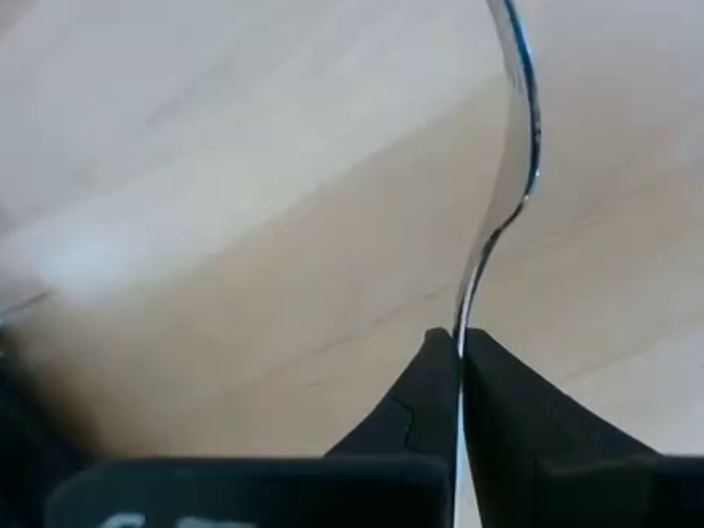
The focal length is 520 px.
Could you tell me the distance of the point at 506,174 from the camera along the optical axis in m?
0.15

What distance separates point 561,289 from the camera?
15.5 centimetres

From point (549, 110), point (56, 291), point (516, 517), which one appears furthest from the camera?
point (56, 291)

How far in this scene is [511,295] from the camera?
0.16 meters

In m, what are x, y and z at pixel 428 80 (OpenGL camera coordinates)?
(0.022, 0.052, -0.144)

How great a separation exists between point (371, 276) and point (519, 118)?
0.221ft

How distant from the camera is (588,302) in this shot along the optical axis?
0.505 ft

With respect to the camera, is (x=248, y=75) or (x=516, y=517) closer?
(x=516, y=517)

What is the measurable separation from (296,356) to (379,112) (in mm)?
91

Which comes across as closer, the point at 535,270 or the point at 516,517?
the point at 516,517

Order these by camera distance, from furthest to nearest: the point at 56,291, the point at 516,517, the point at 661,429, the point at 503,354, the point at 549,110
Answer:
the point at 56,291 → the point at 661,429 → the point at 549,110 → the point at 503,354 → the point at 516,517

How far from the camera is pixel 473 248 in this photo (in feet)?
0.52

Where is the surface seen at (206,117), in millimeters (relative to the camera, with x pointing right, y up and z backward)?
(-45, 46, -166)

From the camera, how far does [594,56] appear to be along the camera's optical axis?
0.13m

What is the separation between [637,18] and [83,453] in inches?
10.31

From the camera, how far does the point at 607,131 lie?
13.6 cm

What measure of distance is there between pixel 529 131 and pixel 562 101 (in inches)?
0.47

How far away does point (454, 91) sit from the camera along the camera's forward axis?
14.3 centimetres

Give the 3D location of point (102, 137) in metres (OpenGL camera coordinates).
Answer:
(-0.081, 0.041, -0.178)

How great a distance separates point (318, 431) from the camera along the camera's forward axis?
199 millimetres

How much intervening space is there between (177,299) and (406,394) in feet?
0.45

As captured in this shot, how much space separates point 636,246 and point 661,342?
3.3cm

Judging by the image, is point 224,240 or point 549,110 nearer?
point 549,110
